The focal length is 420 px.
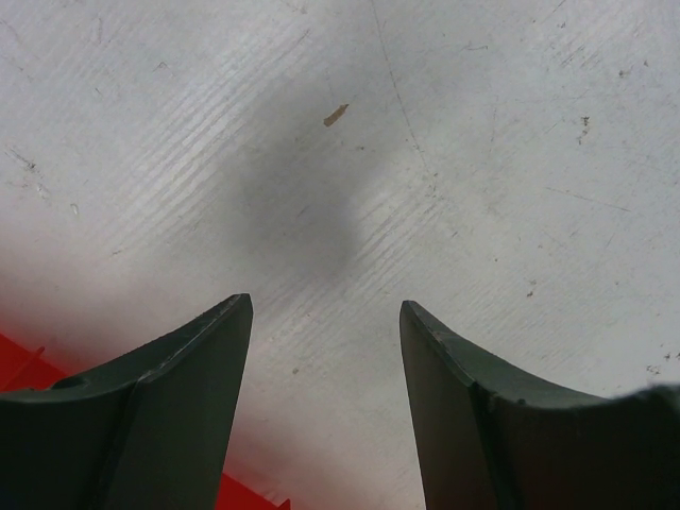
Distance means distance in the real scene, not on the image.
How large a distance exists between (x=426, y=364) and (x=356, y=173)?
4.02 inches

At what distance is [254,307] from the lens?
197 millimetres

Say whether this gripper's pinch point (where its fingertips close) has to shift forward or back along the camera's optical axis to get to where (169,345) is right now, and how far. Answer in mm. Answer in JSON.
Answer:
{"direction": "back", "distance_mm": 52}

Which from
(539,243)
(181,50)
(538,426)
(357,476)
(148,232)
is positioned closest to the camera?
(538,426)

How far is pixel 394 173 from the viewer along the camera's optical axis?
184 millimetres

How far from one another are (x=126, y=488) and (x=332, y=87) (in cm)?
15.1

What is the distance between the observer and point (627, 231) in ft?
0.679

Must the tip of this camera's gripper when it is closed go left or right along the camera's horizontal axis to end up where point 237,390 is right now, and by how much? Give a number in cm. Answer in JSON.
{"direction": "left", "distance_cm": 2.7}

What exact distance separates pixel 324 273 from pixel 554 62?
135 millimetres

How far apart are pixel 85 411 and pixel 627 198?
233 mm

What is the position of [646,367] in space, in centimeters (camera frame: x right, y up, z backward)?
(17.8, -6.2, -23.8)

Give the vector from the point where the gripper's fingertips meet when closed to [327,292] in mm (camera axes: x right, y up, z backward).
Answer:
(0, 2, -49)

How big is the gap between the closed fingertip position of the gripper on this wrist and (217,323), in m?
0.045

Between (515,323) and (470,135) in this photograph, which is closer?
(470,135)

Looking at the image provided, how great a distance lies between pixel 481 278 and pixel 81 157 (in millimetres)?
186

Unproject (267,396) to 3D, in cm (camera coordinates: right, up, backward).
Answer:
(-3.6, -7.0, -21.4)

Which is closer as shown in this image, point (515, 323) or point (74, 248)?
point (74, 248)

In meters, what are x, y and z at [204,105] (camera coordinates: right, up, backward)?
(-0.053, 0.061, -0.166)

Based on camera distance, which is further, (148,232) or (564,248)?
(564,248)

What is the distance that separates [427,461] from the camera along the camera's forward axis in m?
0.101

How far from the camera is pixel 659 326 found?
0.229 metres

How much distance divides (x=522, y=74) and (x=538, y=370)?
0.153 metres

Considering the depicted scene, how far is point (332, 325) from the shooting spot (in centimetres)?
20.5

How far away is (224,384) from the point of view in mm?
120

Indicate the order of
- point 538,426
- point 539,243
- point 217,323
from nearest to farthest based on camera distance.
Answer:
point 538,426
point 217,323
point 539,243

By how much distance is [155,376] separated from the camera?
7.8 centimetres

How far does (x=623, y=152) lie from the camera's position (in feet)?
0.634
